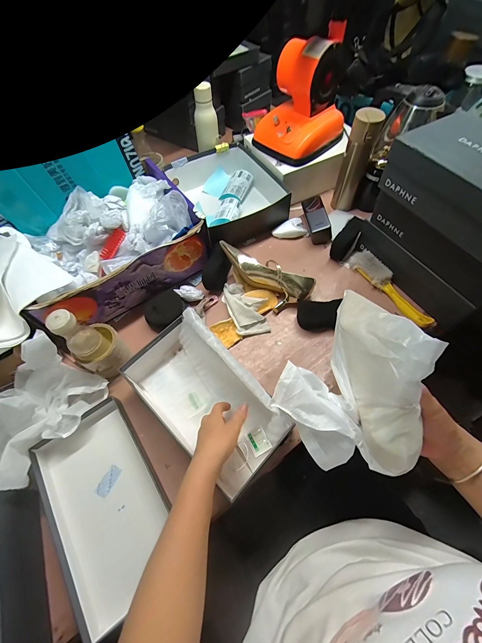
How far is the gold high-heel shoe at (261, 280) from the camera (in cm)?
63.5
